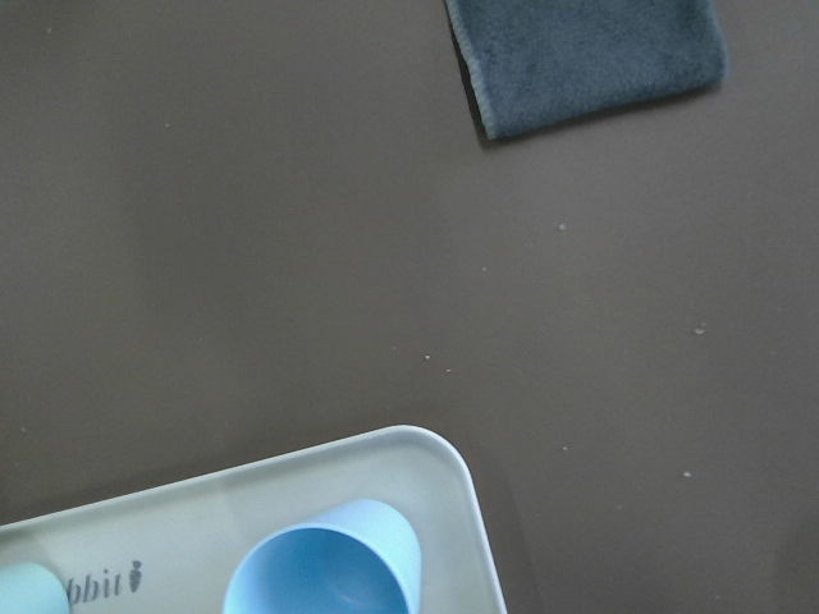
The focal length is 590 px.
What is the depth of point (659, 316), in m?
0.308
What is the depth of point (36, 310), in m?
0.368
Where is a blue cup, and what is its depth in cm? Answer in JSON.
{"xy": [348, 562], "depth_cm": 31.6}
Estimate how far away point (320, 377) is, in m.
0.335
